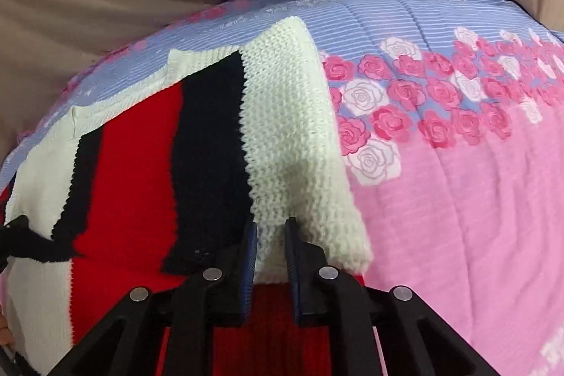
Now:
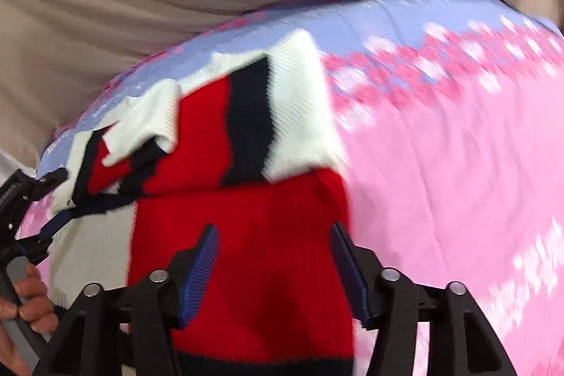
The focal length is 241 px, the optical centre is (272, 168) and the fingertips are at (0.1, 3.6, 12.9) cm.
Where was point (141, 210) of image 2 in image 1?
[76, 271]
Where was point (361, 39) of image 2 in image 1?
[374, 38]
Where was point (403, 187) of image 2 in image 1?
[442, 280]
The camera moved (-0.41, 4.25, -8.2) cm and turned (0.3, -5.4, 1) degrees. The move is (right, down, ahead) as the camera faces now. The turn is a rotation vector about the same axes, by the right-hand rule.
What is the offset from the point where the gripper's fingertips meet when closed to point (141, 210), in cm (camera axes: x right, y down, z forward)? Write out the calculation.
Match in image 1: (76, 271)
Lens distortion: too large to triangulate
Estimated depth ≈ 23.4 cm
Right of the camera ≈ -14.5 cm
Down from the camera ≈ 4.5 cm
Offset = (right, down, depth) - fingertips = (-14.5, 4.5, 23.4) - (0.1, 3.6, 12.9) = (-14.6, 0.9, 10.5) cm
Would the fingertips close on that exact spot? no
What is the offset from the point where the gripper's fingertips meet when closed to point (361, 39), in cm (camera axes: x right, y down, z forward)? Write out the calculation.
Match in image 1: (374, 38)
Lens distortion: large, but it has little effect on this depth
With the camera's turn undone = (374, 38) rotated by (-0.3, 5.4, -1) degrees = (399, 32)
Disparity in x = 399 - 361 = 38 px
Pixels from centre = 399 - 272 = 127 px
Depth = (focal length * move right - pixels from centre * move ahead) / disparity = (241 * (-0.41) - 127 * (-8.2)) / 38 = (-98.81 - (-1041.4)) / 38 = 942.59 / 38 = 24.8 cm
Right of the camera ≈ 10.8 cm
Down from the camera ≈ -15.7 cm
Offset = (right, down, depth) - fingertips = (10.8, -15.7, 24.8) - (0.1, 3.6, 12.9) = (10.7, -19.3, 11.9) cm
Would the fingertips close on that exact spot? no
